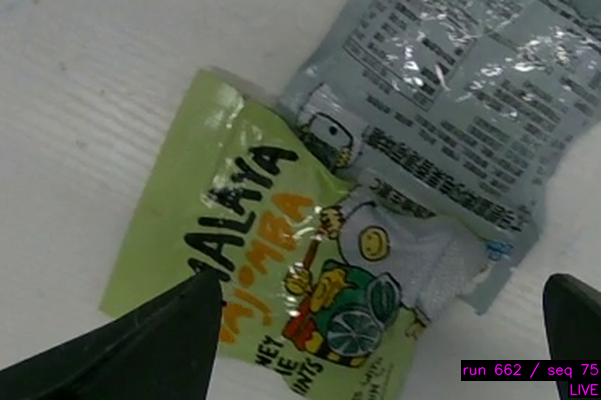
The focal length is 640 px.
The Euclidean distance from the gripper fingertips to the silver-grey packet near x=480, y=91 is 7 cm.
